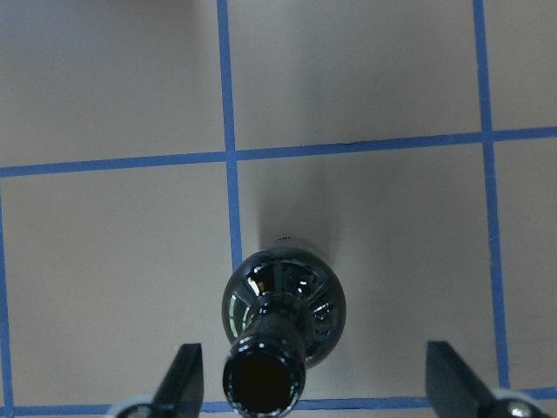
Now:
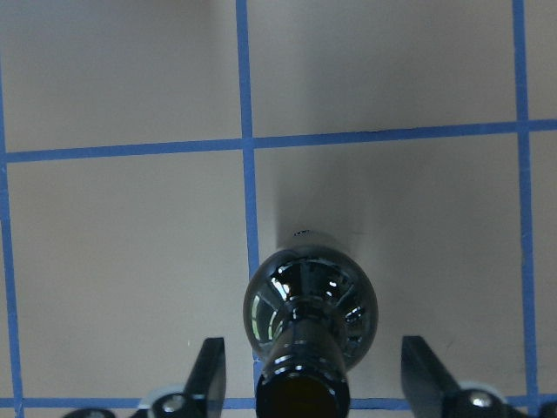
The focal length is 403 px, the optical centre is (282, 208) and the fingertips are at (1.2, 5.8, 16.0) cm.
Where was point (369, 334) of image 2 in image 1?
[337, 328]
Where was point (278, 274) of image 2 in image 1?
[253, 274]
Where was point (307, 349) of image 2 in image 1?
[270, 331]
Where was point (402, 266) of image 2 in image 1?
[378, 270]
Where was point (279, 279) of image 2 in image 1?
[254, 277]
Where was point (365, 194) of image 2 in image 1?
[342, 202]
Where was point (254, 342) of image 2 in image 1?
[232, 340]
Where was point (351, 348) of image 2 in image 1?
[320, 341]
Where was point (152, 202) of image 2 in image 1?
[140, 213]
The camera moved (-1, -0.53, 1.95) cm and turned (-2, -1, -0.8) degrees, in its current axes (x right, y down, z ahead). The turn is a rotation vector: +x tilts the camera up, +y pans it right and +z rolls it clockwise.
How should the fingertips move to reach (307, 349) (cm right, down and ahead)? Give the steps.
In image 1: (270, 331)
Lens distortion: small
With the camera's turn undone = (270, 331) rotated by (2, 1, 0.8) degrees = (276, 316)
Disparity in y = 316 - 349 = -33 px
Pixels from centre = 316 - 208 = 108 px
Depth = (focal length * move down - pixels from centre * move ahead) / disparity = (403 * (-0.53) - 108 * 1.95) / (-33) = (-213.59 - 210.6) / (-33) = -424.19 / (-33) = 12.9 cm
Right of the camera = (x - centre x) * depth / focal length = (307 - 282) * 12.9 / 403 = 0.8 cm
Down from the camera = (y - centre y) * depth / focal length = (349 - 208) * 12.9 / 403 = 4.5 cm
Offset = (right, down, depth) - fingertips = (0.8, 4.5, 12.9) - (1.2, 5.8, 16.0) = (-0.4, -1.3, -3.1) cm
Between the fingers? maybe
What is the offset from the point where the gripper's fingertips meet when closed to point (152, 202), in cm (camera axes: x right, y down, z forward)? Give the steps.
In image 1: (140, 213)
Lens distortion: small
With the camera's turn undone = (140, 213) rotated by (2, 1, 0.8) degrees = (148, 197)
Disparity in y = 197 - 202 = -5 px, too small to triangulate
Depth by eye: about 37.1 cm
Right of the camera = (x - centre x) * depth / focal length = (152 - 282) * 37.1 / 403 = -12.0 cm
Down from the camera = (y - centre y) * depth / focal length = (202 - 208) * 37.1 / 403 = -0.6 cm
Offset = (right, down, depth) - fingertips = (-12.0, -0.6, 37.1) - (1.2, 5.8, 16.0) = (-13.2, -6.4, 21.1) cm
Between the fingers? no
